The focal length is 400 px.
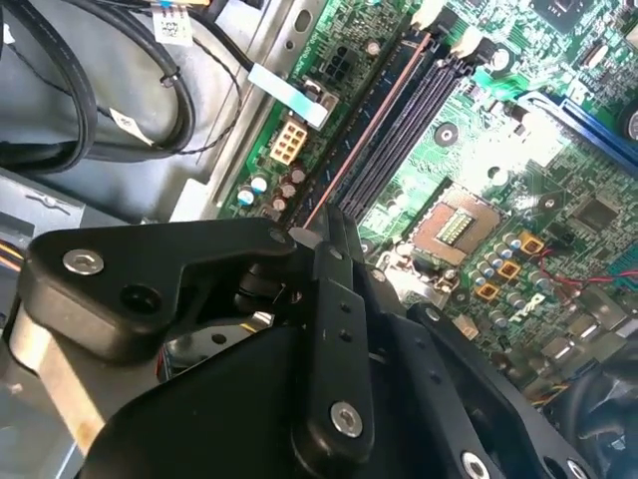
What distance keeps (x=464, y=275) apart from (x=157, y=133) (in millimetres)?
192

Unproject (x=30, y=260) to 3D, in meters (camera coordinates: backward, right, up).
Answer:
(-0.064, -0.048, -0.004)

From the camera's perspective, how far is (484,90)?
185 mm

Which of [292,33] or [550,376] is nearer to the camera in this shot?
[292,33]

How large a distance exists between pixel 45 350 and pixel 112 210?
0.17 metres

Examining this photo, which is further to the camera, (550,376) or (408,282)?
(550,376)

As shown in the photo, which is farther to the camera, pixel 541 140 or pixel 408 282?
pixel 408 282

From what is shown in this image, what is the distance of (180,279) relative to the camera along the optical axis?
0.08 m

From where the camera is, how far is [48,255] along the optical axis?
0.219 ft

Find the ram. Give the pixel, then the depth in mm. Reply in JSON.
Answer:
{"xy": [374, 120], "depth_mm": 156}

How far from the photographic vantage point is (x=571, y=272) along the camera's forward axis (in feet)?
0.80

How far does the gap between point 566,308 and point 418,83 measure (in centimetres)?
18.4

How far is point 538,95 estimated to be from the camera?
0.570 ft

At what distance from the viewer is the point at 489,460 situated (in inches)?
2.60

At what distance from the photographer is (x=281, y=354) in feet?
0.26

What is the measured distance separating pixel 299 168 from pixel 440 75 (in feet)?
0.25

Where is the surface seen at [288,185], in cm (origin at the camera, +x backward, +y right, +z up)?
(-19.1, -1.4, 2.6)

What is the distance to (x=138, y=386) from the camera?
0.06 metres
